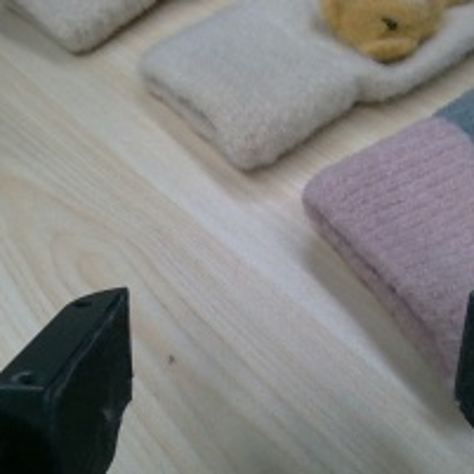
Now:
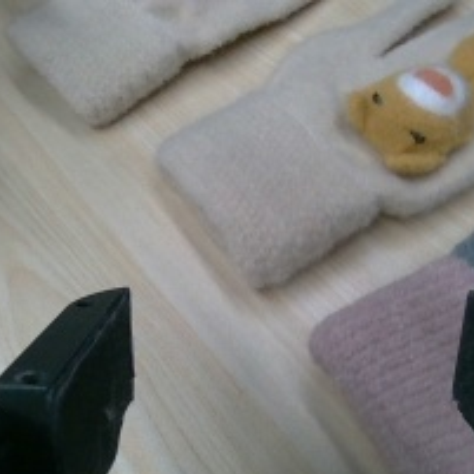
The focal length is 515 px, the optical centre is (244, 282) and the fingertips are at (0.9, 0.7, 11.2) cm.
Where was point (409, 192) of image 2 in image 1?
[386, 73]
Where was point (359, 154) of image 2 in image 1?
[336, 47]
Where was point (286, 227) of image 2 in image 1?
[272, 106]
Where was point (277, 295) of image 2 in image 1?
[265, 178]
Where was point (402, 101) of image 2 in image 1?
out of view
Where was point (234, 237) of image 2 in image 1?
[223, 117]
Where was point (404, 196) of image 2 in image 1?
[382, 77]
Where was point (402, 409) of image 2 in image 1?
[397, 239]
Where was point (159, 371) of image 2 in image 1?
[156, 251]
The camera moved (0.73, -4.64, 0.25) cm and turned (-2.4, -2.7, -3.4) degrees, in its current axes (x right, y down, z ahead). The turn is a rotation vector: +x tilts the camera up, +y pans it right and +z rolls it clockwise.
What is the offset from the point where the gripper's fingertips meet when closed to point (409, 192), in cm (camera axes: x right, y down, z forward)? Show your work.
Same point in image 1: (386, 73)
Lens distortion: small
Corrected for the turn = (386, 73) rotated by (2.4, 2.7, 3.4) degrees = (429, 54)
Disparity in y = 54 - 192 = -138 px
Pixels from centre = 54 - 282 = -228 px
Depth = (focal length * move down - pixels from centre * move ahead) / disparity = (515 * (-4.64) - (-228) * 0.25) / (-138) = (-2389.6 - (-57)) / (-138) = -2332.6 / (-138) = 16.9 cm
Right of the camera = (x - centre x) * depth / focal length = (409 - 244) * 16.9 / 515 = 5.4 cm
Down from the camera = (y - centre y) * depth / focal length = (192 - 282) * 16.9 / 515 = -3.0 cm
Offset = (right, down, depth) - fingertips = (5.4, -3.0, 16.9) - (0.9, 0.7, 11.2) = (4.5, -3.7, 5.7) cm
Is that point where the fingertips would close? no
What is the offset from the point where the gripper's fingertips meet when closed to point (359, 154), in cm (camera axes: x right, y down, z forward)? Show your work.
Same point in image 1: (336, 47)
Lens distortion: small
Corrected for the turn = (336, 47) rotated by (2.4, 2.7, 3.4) degrees = (378, 25)
Disparity in y = 25 - 154 = -129 px
Pixels from centre = 25 - 282 = -257 px
Depth = (focal length * move down - pixels from centre * move ahead) / disparity = (515 * (-4.64) - (-257) * 0.25) / (-129) = (-2389.6 - (-64.25)) / (-129) = -2325.35 / (-129) = 18.0 cm
Right of the camera = (x - centre x) * depth / focal length = (359 - 244) * 18.0 / 515 = 4.0 cm
Down from the camera = (y - centre y) * depth / focal length = (154 - 282) * 18.0 / 515 = -4.5 cm
Offset = (right, down, depth) - fingertips = (4.0, -4.5, 18.0) - (0.9, 0.7, 11.2) = (3.1, -5.2, 6.8) cm
Is that point where the fingertips would close? no
